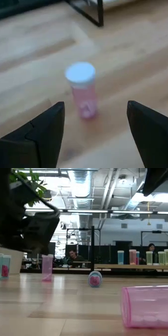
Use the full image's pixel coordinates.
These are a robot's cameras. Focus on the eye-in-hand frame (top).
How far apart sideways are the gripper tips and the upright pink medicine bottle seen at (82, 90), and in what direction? left: 0.009 meters
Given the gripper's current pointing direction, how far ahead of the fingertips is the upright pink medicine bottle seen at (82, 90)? approximately 0.031 meters
